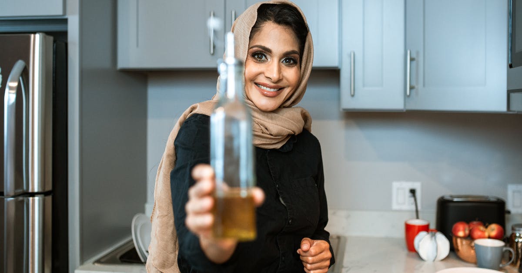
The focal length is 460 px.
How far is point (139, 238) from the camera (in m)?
1.787
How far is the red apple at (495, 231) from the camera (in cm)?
165.0
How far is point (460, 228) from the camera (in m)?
1.635
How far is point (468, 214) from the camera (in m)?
1.729
